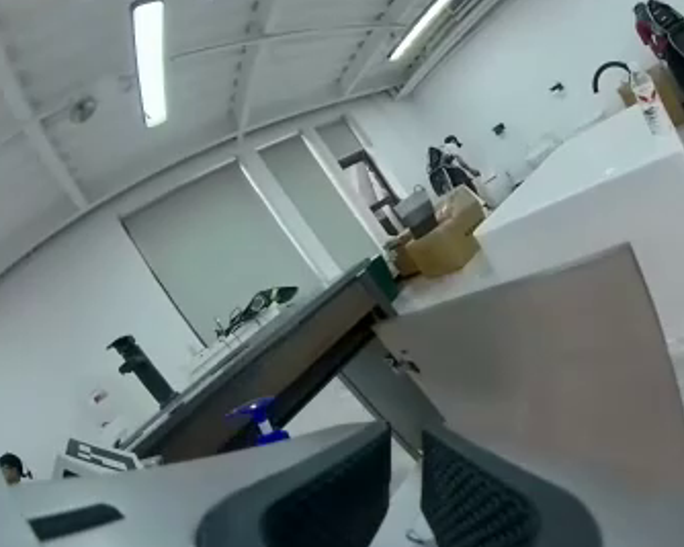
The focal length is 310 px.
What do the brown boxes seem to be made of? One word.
Cardboard

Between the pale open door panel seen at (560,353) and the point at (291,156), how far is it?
4.42 meters

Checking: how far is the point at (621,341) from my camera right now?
0.20 meters

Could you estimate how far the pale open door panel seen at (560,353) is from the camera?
0.26 meters

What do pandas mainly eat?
Mostly bamboo

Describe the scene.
A tilted view shows a white-walled room with long ceiling lights and large covered windows. Two dark gripper fingers are at the bottom, near an open cabinet door and a blue object. Farther back are white surfaces, cardboard boxes and a person in a cap.

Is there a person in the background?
Yes, someone in a dark cap is near the far wall.

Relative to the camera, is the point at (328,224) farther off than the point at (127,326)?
yes

